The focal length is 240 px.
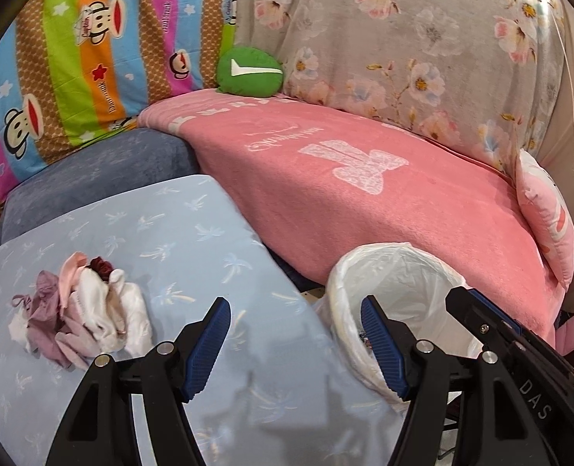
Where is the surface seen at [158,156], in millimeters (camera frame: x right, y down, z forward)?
(-398, -238, 642)

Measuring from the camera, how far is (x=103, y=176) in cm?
51.8

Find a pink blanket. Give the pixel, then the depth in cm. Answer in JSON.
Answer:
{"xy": [369, 216], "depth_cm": 39.9}

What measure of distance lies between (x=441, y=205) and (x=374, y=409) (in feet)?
1.384

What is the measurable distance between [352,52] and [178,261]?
40.22 inches

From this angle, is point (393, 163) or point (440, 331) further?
point (393, 163)

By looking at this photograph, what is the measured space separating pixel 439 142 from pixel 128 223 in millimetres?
1054

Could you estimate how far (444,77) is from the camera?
0.606m

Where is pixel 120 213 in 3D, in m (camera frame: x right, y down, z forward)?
(-0.317, -0.039, 0.376)

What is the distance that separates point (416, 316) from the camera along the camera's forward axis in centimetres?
38.4

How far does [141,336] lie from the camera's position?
0.644ft

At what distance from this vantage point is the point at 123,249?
0.314m

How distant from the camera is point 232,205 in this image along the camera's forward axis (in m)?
0.430

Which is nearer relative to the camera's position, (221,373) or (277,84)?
(221,373)

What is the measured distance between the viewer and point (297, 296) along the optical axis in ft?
0.954

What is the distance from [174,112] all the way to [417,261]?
3.019ft

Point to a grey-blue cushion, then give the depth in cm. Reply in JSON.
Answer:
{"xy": [97, 170], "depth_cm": 53.3}

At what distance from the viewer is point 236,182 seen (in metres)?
0.593

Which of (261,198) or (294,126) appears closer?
(261,198)

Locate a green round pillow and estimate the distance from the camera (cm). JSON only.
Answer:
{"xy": [250, 71], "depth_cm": 99.2}
